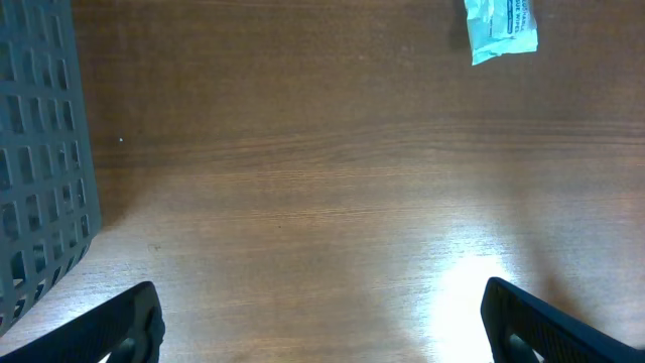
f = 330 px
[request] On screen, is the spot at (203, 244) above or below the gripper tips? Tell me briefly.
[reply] The spot at (203, 244) appears above the gripper tips in the picture.
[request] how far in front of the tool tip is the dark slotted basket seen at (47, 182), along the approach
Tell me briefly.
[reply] The dark slotted basket: 17.6cm.
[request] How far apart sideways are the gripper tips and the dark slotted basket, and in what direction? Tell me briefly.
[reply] For the dark slotted basket: 23.5cm to the left.
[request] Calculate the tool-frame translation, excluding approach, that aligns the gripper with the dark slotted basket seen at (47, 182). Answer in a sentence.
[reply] Go 23.5cm to the left and 4.9cm down.
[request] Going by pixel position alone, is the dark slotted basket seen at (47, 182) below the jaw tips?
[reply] No.
